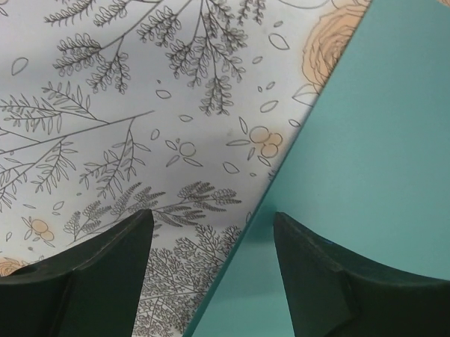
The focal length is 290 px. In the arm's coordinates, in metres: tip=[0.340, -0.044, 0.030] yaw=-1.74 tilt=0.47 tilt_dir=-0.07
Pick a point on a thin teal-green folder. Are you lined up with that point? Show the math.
Thin teal-green folder: at (367, 177)
Where the gripper would land: (213, 203)
Error right in the image ≈ 0.079 m
Error up in the image ≈ 0.019 m
Image right, in the arm's axes = (cos(yaw), sin(yaw)) = (cos(-1.74), sin(-1.74)) = (-0.168, -0.986)
Image up, in the arm's axes = (-sin(yaw), cos(yaw)) = (0.986, -0.168)
Move = error right * image right + error up * image up = 0.079 * (-0.168, -0.986) + 0.019 * (0.986, -0.168) = (0.005, -0.081) m
New position = tip + move = (0.340, -0.044) + (0.005, -0.081) = (0.345, -0.125) m
Distance to move = sqrt(0.005^2 + (-0.081)^2) = 0.081 m
Lined up (within 0.02 m)? 0.081 >= 0.02, so no
